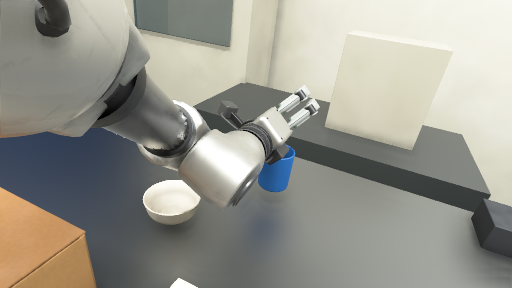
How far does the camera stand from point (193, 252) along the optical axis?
503mm

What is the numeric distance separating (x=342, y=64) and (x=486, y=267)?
71.2cm

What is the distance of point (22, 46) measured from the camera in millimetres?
80

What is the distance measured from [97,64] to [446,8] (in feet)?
5.472

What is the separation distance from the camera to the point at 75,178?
25.23 inches

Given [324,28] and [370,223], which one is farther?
[324,28]

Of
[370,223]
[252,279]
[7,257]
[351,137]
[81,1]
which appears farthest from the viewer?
[351,137]

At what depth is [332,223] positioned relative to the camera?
0.607m

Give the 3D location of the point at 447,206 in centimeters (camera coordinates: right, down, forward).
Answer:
(46.2, 15.1, 70.6)

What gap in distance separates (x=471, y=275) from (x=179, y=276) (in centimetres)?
51.4

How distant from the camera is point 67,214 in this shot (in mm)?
547

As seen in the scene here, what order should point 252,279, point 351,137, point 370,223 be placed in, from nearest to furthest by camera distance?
1. point 252,279
2. point 370,223
3. point 351,137

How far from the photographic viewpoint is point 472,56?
1385 mm

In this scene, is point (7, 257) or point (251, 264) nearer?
point (7, 257)

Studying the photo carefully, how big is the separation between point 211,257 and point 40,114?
444 mm

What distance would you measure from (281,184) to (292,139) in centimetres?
45.4

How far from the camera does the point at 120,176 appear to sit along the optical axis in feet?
2.182

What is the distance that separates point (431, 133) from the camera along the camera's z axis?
47.91 inches

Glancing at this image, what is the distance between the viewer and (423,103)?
97.2cm

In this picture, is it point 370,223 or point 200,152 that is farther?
point 370,223

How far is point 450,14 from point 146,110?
1616mm

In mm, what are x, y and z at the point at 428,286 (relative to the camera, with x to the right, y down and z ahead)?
(292, 242, 496)

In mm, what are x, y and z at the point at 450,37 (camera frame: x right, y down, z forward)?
(924, -506, 1391)
